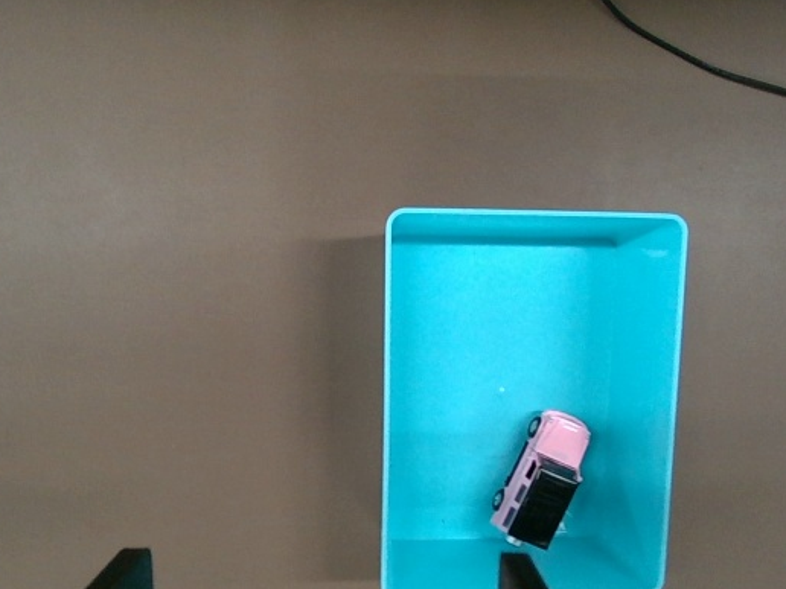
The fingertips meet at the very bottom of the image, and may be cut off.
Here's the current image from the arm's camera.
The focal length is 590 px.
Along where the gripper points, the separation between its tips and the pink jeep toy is 34.0 cm.
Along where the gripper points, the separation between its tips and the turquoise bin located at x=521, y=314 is 39.8 cm.
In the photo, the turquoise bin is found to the right of the gripper.
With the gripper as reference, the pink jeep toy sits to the right.
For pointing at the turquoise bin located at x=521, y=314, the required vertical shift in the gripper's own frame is up.
